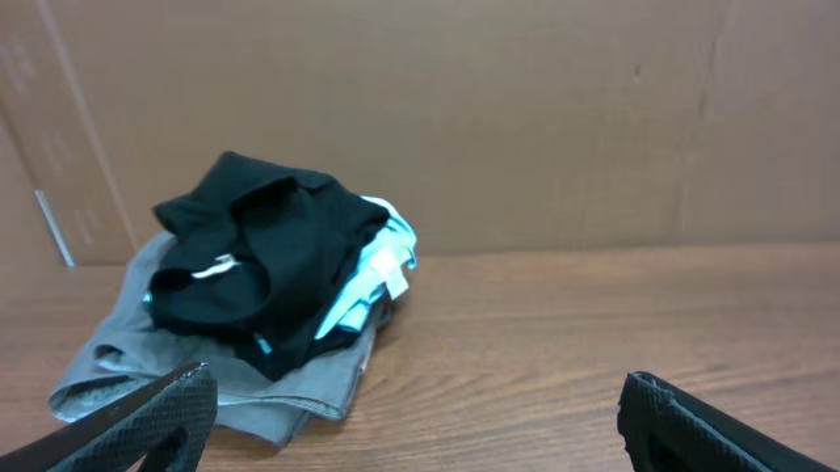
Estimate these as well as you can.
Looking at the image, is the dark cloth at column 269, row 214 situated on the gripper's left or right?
Left for the dark cloth at column 269, row 214.
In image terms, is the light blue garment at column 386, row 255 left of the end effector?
yes
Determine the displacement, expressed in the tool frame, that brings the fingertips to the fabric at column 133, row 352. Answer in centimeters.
In gripper coordinates, the offset from the fingertips to the fabric at column 133, row 352 is 22.7 cm to the left, 15.6 cm down and 18.7 cm forward.
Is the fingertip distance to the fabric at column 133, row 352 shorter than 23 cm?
no
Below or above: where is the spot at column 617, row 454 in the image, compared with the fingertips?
The spot at column 617, row 454 appears below the fingertips in the image.
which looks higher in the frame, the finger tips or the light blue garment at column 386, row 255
In the frame, the light blue garment at column 386, row 255 appears higher than the finger tips.
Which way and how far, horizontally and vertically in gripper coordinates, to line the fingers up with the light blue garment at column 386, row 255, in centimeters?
Shift 3.5 cm to the left and 13.3 cm down.
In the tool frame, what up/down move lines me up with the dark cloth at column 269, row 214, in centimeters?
In the gripper's frame, the vertical correction needed to align with the dark cloth at column 269, row 214 is 7.4 cm down.
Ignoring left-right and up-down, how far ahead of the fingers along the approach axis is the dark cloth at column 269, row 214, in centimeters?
27.3 cm.
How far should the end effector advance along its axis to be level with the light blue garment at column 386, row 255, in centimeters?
Estimated 30.6 cm.
